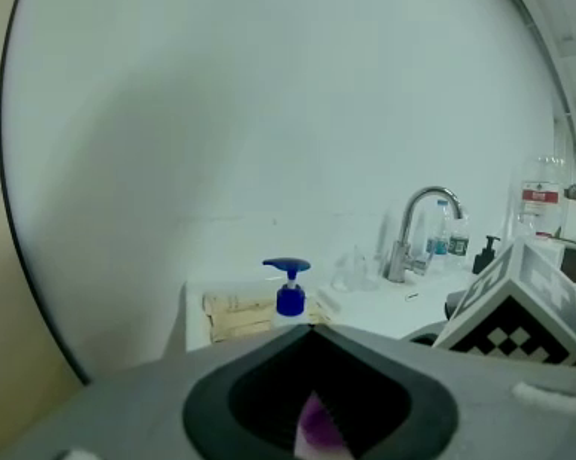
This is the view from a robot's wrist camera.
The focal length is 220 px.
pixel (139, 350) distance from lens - 415 millimetres
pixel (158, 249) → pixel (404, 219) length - 554 millimetres
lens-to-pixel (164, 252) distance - 403 millimetres
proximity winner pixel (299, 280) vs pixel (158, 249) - Pixel (158, 249)
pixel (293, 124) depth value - 439 millimetres
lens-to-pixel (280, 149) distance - 441 millimetres
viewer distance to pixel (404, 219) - 522 millimetres
